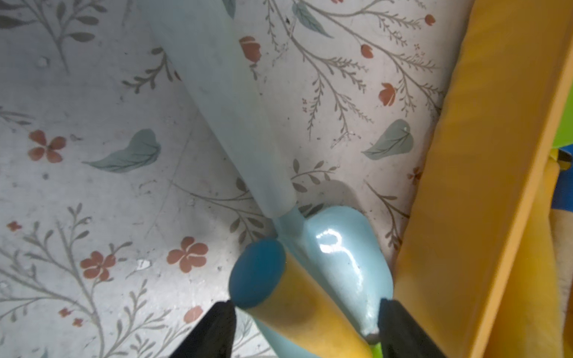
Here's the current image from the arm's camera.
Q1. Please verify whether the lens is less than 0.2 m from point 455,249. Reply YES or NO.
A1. YES.

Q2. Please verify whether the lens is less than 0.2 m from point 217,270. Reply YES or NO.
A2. YES.

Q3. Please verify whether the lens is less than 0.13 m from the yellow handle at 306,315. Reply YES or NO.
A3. YES.

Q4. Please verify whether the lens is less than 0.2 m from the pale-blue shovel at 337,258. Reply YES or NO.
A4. YES.

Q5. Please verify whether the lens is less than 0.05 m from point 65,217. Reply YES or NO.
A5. NO.

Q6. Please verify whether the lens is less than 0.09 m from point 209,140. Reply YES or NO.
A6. NO.

